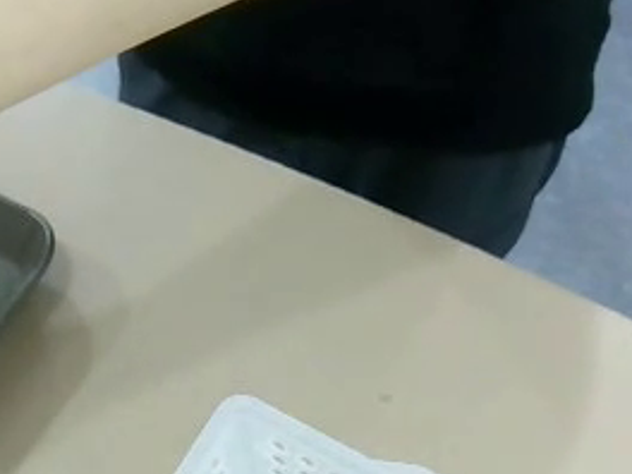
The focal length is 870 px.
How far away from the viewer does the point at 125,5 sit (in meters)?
0.24

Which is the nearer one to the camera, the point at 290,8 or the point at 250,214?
the point at 250,214

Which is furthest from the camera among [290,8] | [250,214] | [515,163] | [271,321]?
[515,163]

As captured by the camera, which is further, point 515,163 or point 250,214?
point 515,163

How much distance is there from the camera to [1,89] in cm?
24.1

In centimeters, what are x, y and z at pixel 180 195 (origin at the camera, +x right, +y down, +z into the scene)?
(-7.0, -2.2, 45.2)

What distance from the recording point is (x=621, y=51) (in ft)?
5.90

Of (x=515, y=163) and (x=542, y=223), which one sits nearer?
(x=515, y=163)

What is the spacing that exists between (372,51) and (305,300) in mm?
181

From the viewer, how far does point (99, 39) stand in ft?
0.81

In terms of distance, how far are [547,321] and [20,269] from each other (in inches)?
10.21

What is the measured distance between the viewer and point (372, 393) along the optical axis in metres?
0.39

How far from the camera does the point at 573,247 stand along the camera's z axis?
4.936ft

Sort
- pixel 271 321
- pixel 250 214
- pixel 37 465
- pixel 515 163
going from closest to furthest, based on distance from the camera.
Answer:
pixel 37 465, pixel 271 321, pixel 250 214, pixel 515 163

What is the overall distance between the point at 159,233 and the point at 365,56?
0.18 metres

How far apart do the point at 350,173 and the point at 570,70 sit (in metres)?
0.18

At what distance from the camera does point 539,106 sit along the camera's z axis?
56.1 centimetres

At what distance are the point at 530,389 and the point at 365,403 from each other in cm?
7.6

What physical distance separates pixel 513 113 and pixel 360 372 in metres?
0.24

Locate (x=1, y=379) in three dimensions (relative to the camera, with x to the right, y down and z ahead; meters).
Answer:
(-0.148, 0.066, 0.389)

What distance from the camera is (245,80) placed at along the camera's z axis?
57.3cm

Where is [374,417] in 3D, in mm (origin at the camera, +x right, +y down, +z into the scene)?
(27, 79, 379)

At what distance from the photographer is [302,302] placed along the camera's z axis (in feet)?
1.35
